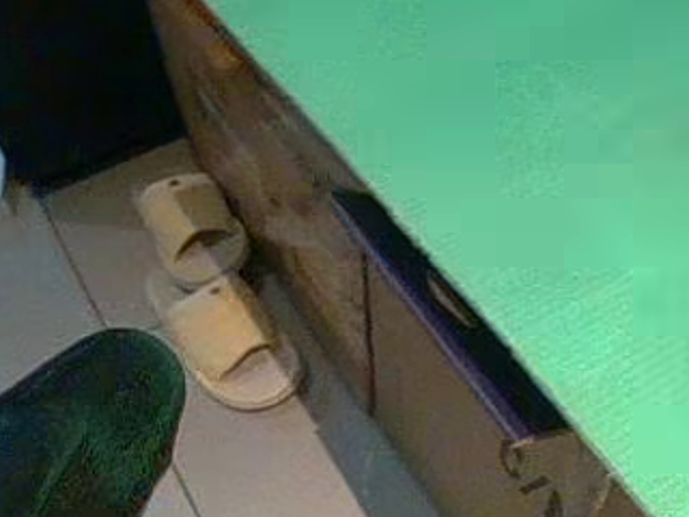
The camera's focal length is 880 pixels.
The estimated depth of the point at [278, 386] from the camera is 88.7cm.
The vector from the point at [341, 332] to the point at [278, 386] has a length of 10.1cm.
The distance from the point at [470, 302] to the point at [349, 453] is 62.3cm.
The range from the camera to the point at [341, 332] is 83.4cm.
